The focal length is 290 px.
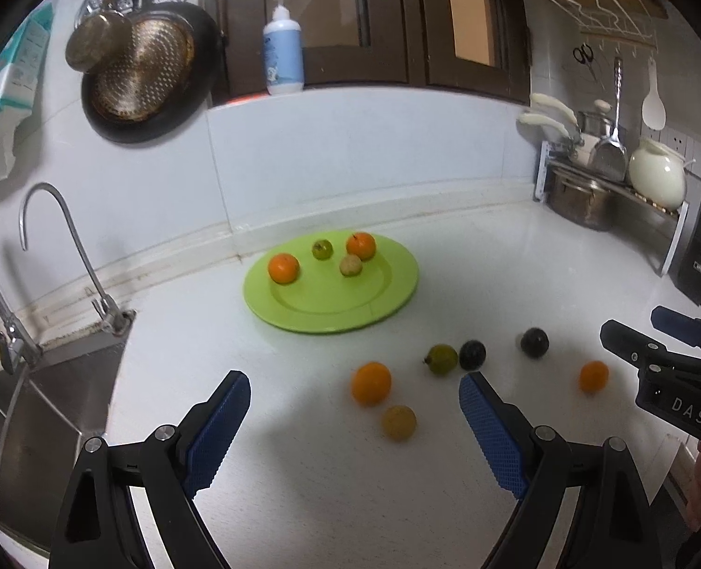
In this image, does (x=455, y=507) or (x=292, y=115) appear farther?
(x=292, y=115)

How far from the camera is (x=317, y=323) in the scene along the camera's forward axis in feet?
0.930

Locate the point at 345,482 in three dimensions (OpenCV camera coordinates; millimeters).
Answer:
(-4, 137, 166)

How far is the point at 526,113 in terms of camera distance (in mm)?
463

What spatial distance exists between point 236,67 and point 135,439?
0.527 metres

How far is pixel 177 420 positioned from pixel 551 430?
0.904 feet

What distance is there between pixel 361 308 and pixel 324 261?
0.400ft

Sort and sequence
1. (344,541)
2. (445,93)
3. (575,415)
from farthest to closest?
(445,93), (575,415), (344,541)

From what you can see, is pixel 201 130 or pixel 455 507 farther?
pixel 201 130

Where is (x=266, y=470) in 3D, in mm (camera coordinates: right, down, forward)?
(-63, 137, 174)

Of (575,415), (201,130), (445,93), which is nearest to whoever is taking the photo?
(575,415)

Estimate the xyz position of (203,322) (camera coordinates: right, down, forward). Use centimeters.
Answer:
(-18.3, 4.5, 32.0)

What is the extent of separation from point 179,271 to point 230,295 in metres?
0.139

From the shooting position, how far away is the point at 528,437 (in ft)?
0.208

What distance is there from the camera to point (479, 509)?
0.134 meters

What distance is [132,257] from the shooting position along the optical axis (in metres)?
0.380

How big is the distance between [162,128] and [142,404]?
1.158ft

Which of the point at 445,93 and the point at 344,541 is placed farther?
the point at 445,93

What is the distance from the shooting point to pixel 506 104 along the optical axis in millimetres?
468

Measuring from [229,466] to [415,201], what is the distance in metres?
0.496

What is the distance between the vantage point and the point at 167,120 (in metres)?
0.287

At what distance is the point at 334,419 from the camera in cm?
21.1

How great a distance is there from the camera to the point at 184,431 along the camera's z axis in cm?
6.7
